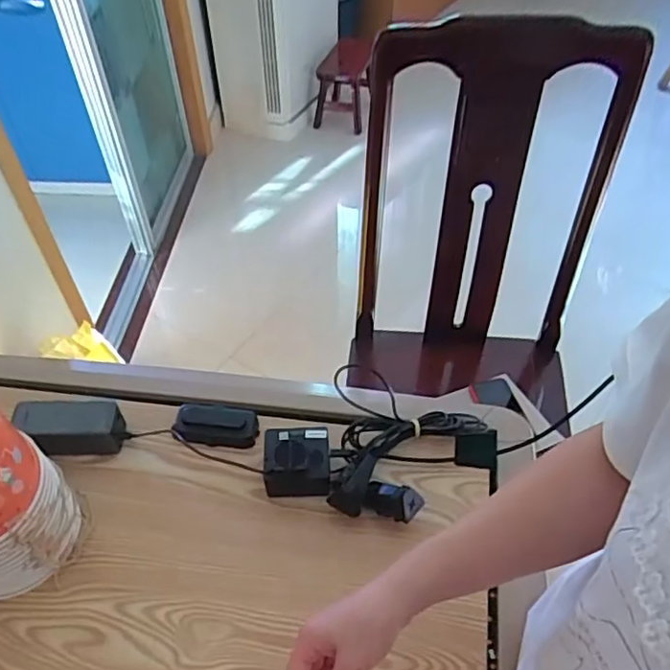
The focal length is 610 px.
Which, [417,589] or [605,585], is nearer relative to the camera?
[605,585]

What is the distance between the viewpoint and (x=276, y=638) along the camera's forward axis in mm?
585

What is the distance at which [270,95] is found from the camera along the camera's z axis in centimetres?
257.2

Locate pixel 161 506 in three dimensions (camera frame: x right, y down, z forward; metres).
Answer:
(-0.209, 0.207, 0.694)

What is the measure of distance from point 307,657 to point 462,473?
1.131 ft

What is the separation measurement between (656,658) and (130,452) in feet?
2.04

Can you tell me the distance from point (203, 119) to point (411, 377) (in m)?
1.75

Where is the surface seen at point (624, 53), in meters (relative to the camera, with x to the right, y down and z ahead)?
(0.424, -0.399, 1.050)

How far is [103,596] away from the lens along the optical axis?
0.61 meters

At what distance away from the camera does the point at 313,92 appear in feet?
9.13

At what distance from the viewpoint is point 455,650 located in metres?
0.58

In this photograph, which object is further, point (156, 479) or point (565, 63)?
point (565, 63)

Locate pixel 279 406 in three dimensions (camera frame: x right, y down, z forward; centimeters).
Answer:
(-7.6, 10.0, 80.2)

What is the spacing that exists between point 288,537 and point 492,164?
2.535 ft

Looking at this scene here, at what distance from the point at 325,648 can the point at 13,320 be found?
4.287 feet

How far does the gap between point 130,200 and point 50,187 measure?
58.8 centimetres

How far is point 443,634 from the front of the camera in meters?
0.59

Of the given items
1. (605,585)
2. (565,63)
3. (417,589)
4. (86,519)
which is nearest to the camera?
(605,585)

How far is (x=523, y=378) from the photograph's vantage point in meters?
1.38

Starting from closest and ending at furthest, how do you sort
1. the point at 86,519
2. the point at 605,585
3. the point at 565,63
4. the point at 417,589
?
the point at 605,585
the point at 417,589
the point at 86,519
the point at 565,63

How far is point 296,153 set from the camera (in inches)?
103.68

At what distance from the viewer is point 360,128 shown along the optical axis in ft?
8.99
